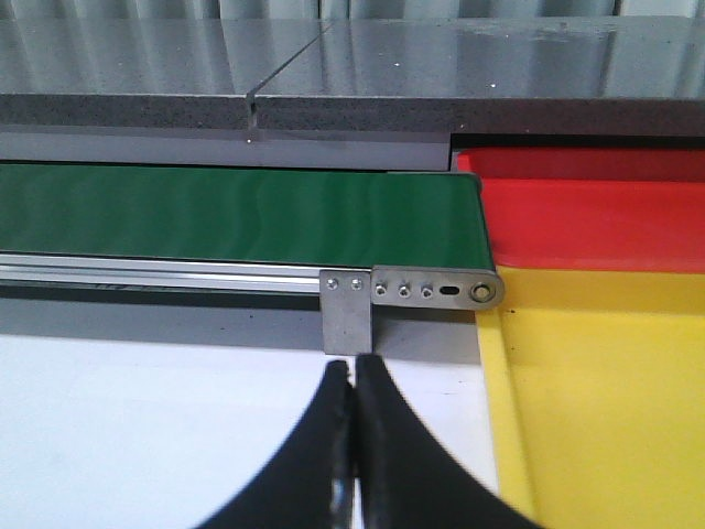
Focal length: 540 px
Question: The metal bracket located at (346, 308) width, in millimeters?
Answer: 32mm wide.

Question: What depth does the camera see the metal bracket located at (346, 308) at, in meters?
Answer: About 0.351m.

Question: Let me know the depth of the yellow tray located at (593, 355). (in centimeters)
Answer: That's 36.1cm.

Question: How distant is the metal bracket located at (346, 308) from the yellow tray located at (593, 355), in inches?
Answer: Roughly 6.5in.

